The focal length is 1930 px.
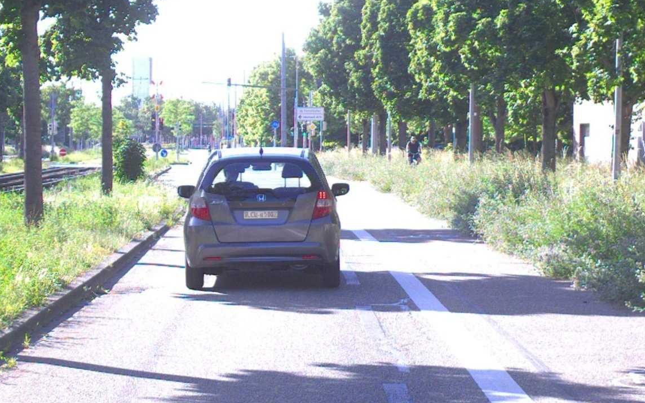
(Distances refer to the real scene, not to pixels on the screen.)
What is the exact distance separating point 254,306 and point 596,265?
149 inches

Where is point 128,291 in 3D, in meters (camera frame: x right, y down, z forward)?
(-2.09, 0.96, 20.80)

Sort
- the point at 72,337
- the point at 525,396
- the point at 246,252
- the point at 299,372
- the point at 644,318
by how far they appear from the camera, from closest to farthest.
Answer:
the point at 525,396 < the point at 299,372 < the point at 72,337 < the point at 644,318 < the point at 246,252

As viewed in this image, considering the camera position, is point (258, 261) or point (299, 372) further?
point (258, 261)

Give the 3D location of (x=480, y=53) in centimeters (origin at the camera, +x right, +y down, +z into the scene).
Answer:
(433, -405, 5302)

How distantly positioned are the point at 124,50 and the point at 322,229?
1967cm

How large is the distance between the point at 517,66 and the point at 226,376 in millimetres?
49113

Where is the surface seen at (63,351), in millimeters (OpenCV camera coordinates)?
(-1961, 1131, 14698)

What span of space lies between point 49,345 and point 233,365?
1977 millimetres

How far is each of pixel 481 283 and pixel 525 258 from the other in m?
4.50

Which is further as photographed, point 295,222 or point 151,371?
point 295,222

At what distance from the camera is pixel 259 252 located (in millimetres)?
19598

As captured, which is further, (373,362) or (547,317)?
(547,317)

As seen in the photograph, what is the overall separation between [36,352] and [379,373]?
2815mm

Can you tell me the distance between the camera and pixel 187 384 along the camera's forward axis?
1261cm

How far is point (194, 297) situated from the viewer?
65.0 ft

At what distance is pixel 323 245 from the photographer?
19.7 m

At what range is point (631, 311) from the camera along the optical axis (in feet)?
58.4

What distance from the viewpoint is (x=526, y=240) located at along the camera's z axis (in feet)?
85.6

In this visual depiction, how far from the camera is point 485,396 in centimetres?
1200

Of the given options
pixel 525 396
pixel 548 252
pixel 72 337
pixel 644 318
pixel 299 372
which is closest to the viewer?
pixel 525 396

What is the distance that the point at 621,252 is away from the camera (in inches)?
807

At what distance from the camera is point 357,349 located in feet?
48.5
